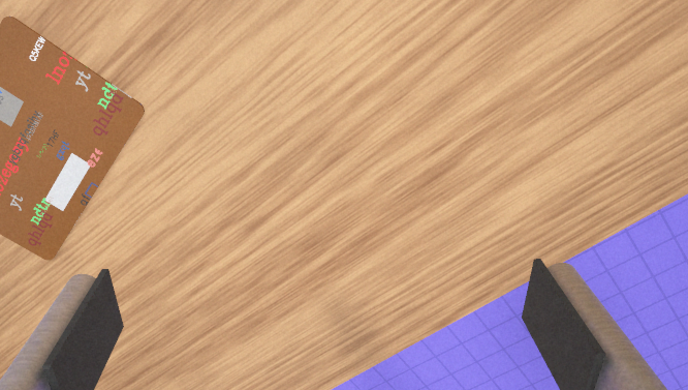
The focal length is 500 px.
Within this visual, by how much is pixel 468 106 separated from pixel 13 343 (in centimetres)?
22.9

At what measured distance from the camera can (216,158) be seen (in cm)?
18.8

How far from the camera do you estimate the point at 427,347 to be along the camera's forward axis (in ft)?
0.76

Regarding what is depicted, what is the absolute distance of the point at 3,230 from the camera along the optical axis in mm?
200

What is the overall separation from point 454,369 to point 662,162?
0.12 m

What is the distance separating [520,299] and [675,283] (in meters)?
0.06

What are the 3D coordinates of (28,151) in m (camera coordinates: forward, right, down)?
(0.185, -0.120, -0.016)

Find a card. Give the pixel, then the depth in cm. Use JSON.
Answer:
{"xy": [32, 141], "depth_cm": 18.3}

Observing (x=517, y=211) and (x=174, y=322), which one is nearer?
(x=517, y=211)

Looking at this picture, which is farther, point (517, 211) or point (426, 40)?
point (517, 211)

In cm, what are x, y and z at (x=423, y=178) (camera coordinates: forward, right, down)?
(19.2, 3.0, -0.6)

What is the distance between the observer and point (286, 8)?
0.537ft

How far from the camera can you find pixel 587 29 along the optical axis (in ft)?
0.55

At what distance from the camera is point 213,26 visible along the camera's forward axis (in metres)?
0.17

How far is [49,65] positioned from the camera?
0.558 feet

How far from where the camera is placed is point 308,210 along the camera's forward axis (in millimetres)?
198

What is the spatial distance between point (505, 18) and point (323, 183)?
84 millimetres
